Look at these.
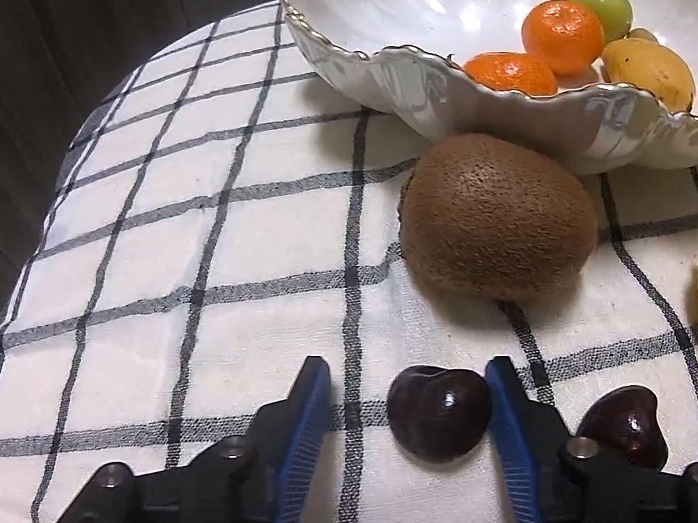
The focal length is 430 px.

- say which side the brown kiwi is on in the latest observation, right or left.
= right
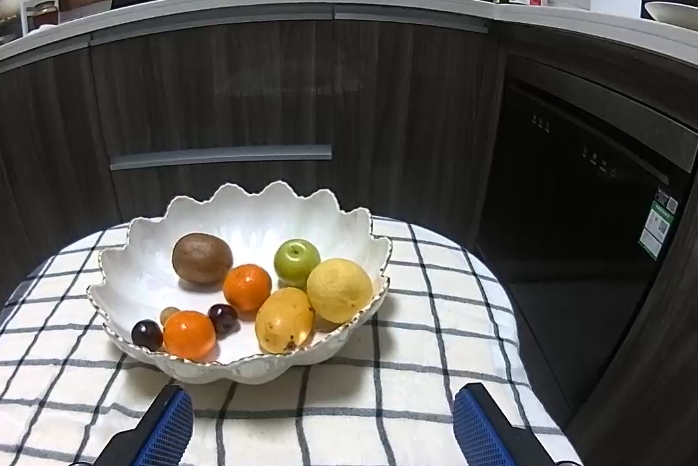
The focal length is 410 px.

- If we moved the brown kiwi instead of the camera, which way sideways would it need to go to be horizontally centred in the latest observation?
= right
